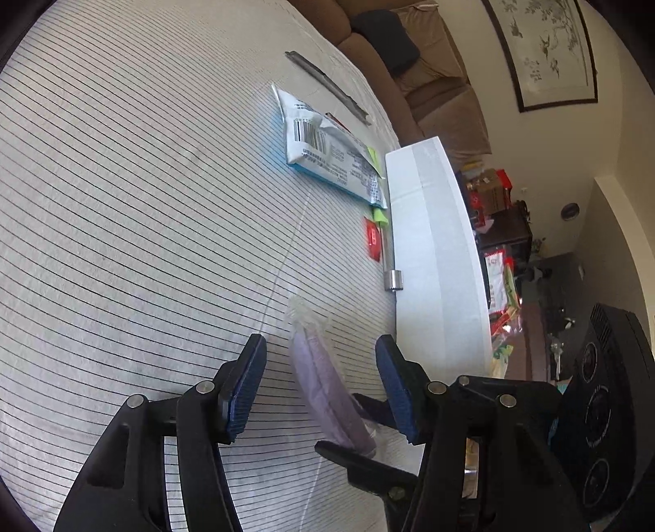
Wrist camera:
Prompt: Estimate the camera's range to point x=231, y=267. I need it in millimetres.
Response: Maybe 118 millimetres.

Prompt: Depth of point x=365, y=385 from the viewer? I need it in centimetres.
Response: 20.2 centimetres.

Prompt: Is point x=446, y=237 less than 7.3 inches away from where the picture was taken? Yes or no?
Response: no

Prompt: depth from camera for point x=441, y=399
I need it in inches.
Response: 2.6 inches or so.

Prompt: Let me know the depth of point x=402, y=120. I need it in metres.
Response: That's 0.888 metres.

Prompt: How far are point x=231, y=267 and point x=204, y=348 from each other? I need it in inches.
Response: Looks like 1.6 inches.

